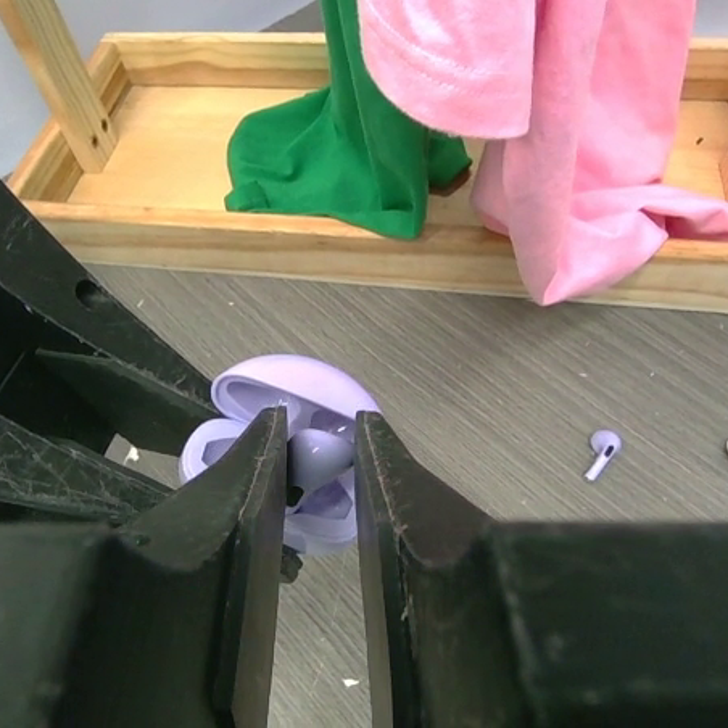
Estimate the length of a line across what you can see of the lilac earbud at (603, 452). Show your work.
Physical span: about 2.5 cm
Opposite edges: (601, 473), (607, 431)
Span in pixels = sqrt((607 - 601)^2 + (473 - 431)^2) = 42 px
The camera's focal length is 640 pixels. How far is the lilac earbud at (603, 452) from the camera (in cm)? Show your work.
Distance = focal length * physical span / span in pixels = 640 * 2.5 / 42 = 38.1 cm
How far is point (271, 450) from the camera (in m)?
0.117
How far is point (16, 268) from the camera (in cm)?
15.0
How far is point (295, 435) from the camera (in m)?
0.152
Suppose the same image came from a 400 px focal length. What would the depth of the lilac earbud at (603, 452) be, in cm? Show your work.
Distance = focal length * physical span / span in pixels = 400 * 2.5 / 42 = 23.8 cm
